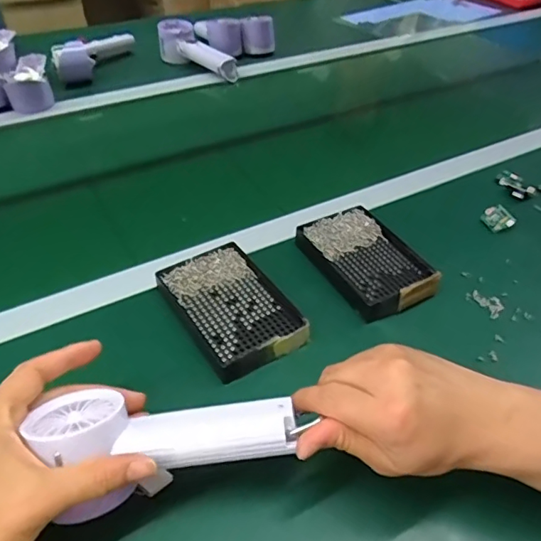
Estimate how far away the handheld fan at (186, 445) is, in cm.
33.1
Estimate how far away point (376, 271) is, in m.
0.520
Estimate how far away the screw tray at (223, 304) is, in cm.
48.0
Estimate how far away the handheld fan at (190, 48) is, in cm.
94.4
